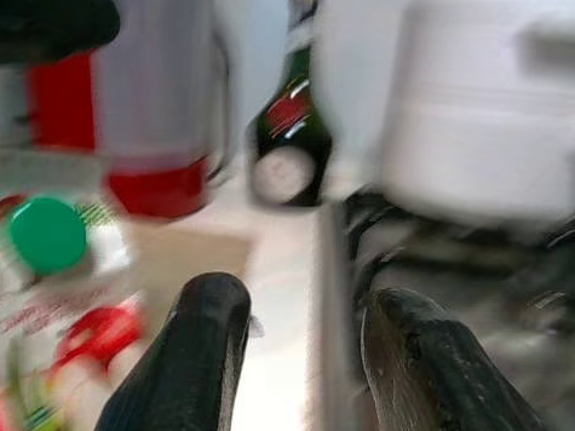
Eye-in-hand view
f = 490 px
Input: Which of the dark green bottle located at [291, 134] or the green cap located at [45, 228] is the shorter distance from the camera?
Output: green cap
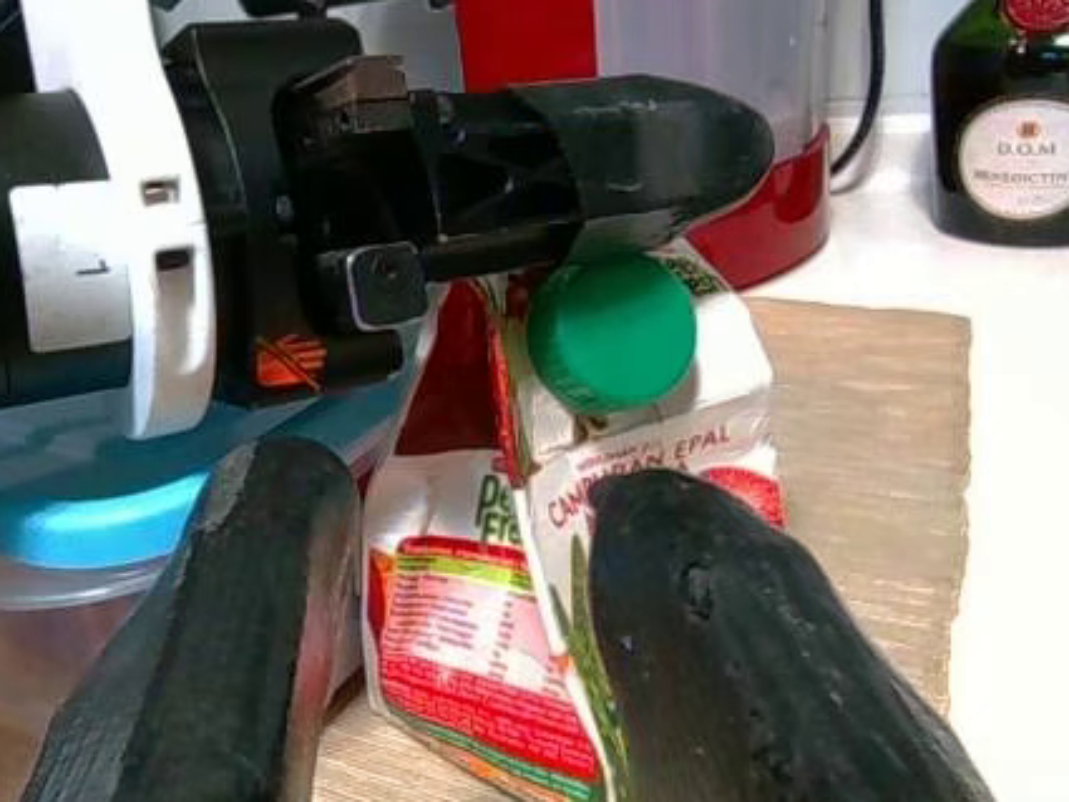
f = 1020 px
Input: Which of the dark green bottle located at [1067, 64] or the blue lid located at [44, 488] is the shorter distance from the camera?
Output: blue lid
